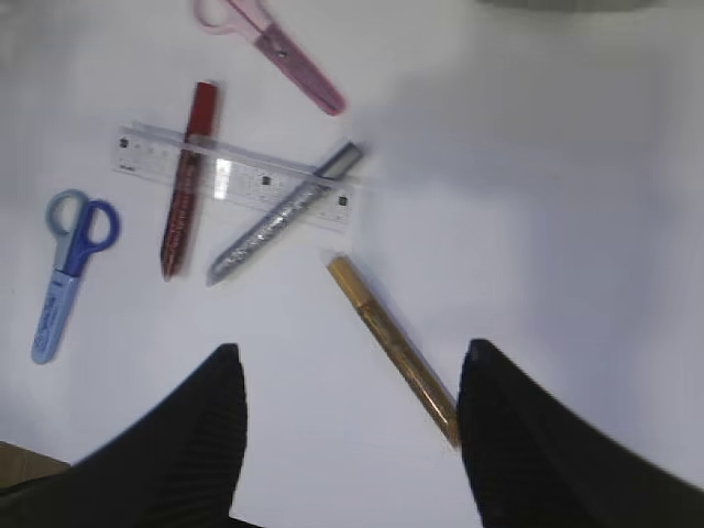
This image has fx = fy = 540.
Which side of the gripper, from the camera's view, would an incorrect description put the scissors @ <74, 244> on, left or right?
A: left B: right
B

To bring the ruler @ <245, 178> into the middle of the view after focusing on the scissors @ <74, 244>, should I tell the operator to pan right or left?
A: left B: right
B

